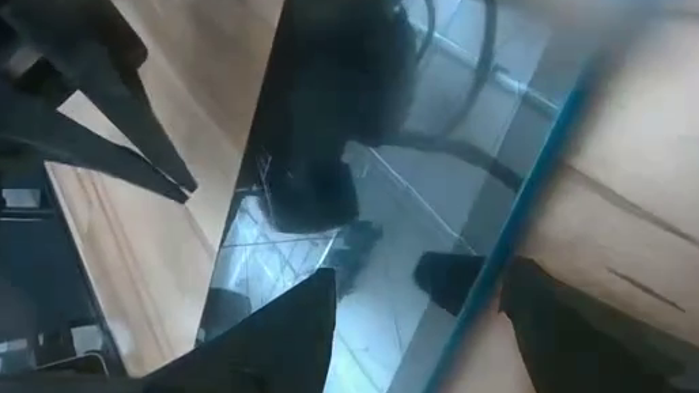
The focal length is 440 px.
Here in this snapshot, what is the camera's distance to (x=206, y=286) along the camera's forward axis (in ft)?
0.62

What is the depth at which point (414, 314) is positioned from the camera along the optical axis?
0.11m

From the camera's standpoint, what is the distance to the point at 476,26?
0.324 feet

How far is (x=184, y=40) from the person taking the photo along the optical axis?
7.72 inches

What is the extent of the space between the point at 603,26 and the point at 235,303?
0.495ft

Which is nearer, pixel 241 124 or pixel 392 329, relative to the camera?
pixel 392 329

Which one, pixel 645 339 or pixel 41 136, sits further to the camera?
pixel 41 136

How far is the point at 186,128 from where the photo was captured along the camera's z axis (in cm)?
19.8

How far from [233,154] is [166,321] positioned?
0.329 ft

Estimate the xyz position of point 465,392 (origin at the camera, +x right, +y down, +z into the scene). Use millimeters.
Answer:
(29, 48, 105)

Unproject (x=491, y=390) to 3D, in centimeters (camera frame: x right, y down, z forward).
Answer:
(3.4, 4.6, 10.0)

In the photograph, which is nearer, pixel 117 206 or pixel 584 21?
pixel 584 21

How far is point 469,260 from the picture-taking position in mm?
103

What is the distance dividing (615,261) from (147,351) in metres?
0.23

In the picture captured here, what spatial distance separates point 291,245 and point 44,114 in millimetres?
101

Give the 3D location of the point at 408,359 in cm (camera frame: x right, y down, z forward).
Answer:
(1.6, 4.4, 11.7)

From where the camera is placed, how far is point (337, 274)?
0.13 meters

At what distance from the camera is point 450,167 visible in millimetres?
105

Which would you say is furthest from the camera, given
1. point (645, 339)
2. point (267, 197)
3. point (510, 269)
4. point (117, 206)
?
point (117, 206)

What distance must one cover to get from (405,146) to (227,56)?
0.09 meters

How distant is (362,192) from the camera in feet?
0.41

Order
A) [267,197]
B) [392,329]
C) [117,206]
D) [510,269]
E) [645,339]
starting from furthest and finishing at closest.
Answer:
[117,206] > [267,197] > [392,329] > [510,269] > [645,339]

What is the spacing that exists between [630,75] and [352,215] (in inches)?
3.03
